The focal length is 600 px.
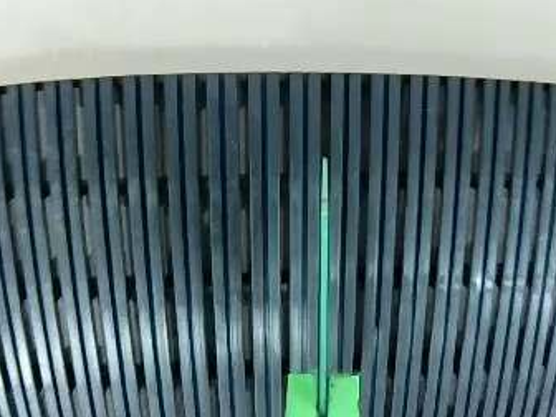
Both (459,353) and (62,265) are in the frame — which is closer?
(62,265)

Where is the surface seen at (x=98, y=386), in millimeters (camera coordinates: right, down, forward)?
(-80, 77, 245)

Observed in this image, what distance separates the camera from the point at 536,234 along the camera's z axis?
0.812ft

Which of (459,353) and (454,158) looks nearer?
(454,158)

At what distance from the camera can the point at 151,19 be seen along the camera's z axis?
23.4 cm

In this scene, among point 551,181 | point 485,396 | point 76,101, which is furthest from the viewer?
point 485,396

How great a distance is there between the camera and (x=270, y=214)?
235 mm

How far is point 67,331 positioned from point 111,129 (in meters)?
0.09

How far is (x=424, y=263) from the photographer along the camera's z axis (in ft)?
0.80

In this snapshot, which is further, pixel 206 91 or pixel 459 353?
pixel 459 353

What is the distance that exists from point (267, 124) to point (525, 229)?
0.400ft

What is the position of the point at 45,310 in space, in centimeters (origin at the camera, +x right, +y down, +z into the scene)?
(-9.9, 4.2, 23.6)

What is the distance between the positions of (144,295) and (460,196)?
0.452ft

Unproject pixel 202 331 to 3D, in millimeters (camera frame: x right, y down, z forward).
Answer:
(-32, 51, 243)

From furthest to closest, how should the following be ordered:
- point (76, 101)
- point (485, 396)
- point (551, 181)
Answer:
point (485, 396) > point (551, 181) > point (76, 101)

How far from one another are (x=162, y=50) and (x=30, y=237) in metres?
0.09

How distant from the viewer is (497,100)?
0.764 feet

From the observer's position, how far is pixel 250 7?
0.24 metres

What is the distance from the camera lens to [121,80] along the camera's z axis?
0.723 feet

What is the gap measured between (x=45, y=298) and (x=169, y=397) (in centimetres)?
7.0

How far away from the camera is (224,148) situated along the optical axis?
0.753 feet

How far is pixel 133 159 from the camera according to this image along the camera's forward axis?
0.23m

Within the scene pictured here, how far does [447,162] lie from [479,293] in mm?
61
